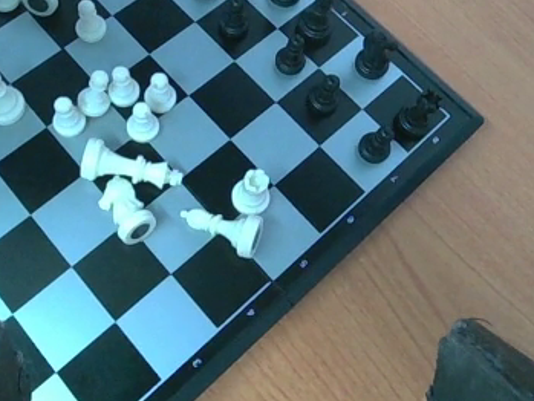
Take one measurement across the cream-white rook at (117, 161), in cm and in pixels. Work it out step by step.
Real size ≈ 4.0 cm
Edge pixels: (81, 157), (169, 167)
Size in the image = sqrt((169 - 81)^2 + (167 - 157)^2) = 89 px
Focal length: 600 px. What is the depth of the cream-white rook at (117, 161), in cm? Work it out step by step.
Depth = focal length * real size / size in the image = 600 * 4.0 / 89 = 27.0 cm
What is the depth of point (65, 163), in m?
0.287
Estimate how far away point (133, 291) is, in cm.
26.6
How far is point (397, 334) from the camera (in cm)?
28.1
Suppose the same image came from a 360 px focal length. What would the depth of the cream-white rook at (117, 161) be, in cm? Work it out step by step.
Depth = focal length * real size / size in the image = 360 * 4.0 / 89 = 16.2 cm
